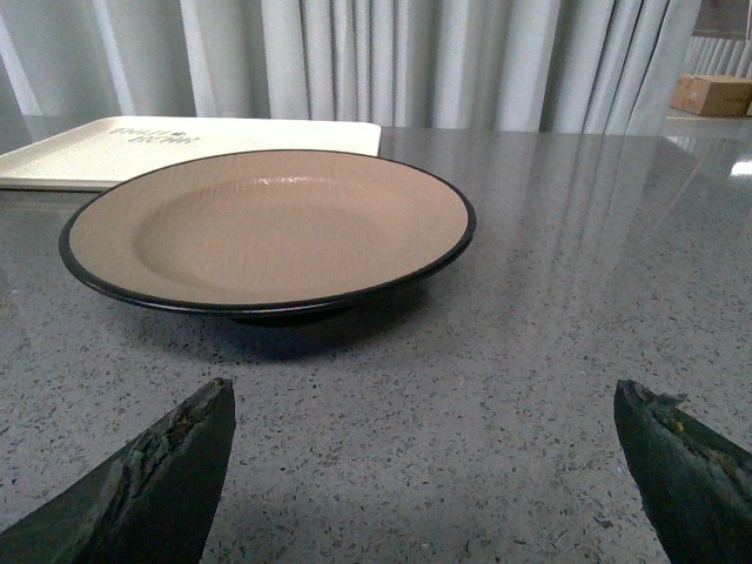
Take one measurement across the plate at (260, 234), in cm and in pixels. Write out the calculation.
Real span ≈ 20.2 cm
Opposite edges: (60, 243), (474, 226)
Apparent span = sqrt((474 - 60)^2 + (243 - 226)^2) = 414 px
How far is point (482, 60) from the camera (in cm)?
66.0
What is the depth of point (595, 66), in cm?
63.6
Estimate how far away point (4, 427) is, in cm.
18.7
